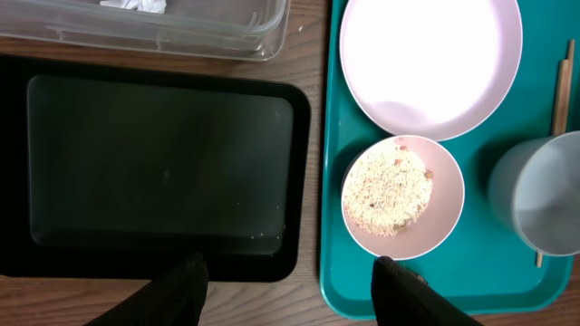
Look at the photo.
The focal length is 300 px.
Input: If the arm reached for the image centre instead of the white bowl at [405, 245], which way would it need to shift to reach the white bowl at [405, 245], right or left?
Output: Right
Input: Right or left: which direction should I push the black tray at [156, 157] to close its gap with the photo's centre line?
Output: Right
